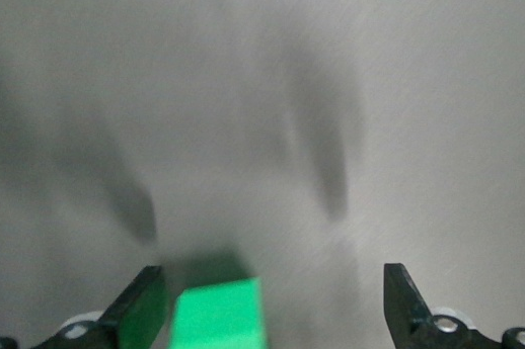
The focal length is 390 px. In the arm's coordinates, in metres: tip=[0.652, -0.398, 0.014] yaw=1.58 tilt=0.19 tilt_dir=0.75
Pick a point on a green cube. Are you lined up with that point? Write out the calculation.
Green cube: pixel (220, 332)
Going straight down, the gripper lands at: (273, 265)
Offset right in the picture ≈ -0.022 m
Offset up in the picture ≈ -0.004 m
Picture right, in the arm's axes = (cos(yaw), sin(yaw)) = (cos(1.58), sin(1.58)) = (-0.009, 1.000)
Picture up, in the arm's axes = (-sin(yaw), cos(yaw)) = (-1.000, -0.009)
Move = offset right · picture right + offset up · picture up = -0.022 · (-0.009, 1.000) + (-0.004) · (-1.000, -0.009) = (0.004, -0.022) m
Goal = tip + move = (0.652, -0.398) + (0.004, -0.022) = (0.656, -0.420) m
Distance to move = √(0.004² + (-0.022)²) = 0.022 m
Lined up (within 0.02 m)? 0.022 ≥ 0.02, so no
